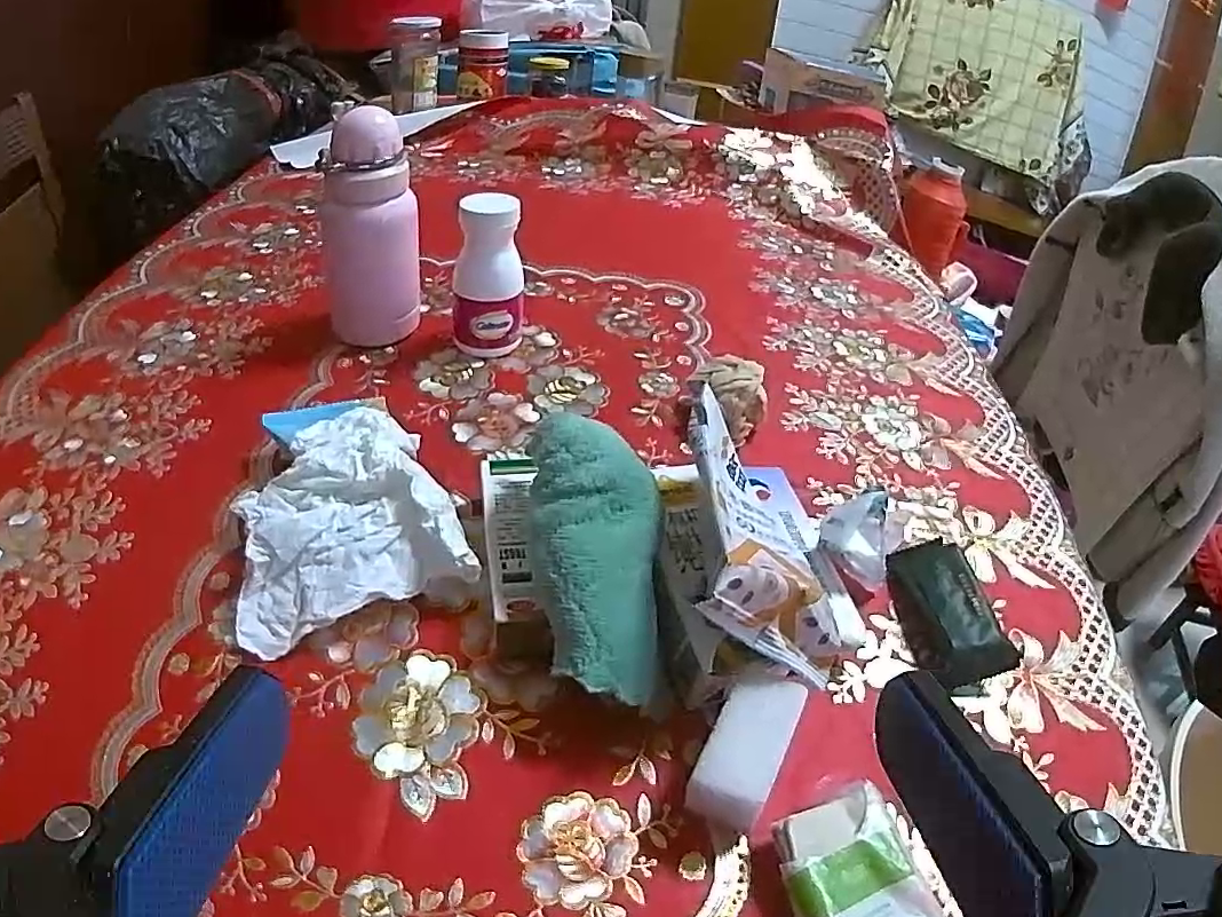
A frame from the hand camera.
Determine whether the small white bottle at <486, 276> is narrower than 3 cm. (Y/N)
N
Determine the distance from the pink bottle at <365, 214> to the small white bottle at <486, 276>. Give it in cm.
approx. 9.2 cm
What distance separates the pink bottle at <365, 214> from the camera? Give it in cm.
approx. 42.2 cm
